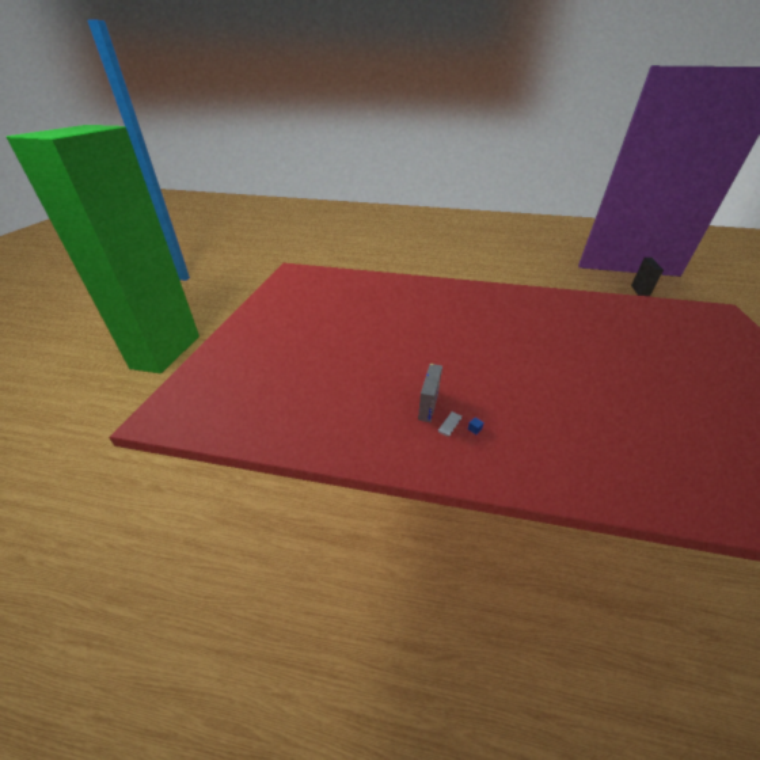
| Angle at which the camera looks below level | 40 deg |
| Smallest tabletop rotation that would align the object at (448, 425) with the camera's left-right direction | 56 deg |
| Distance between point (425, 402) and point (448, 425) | 0.07 m |
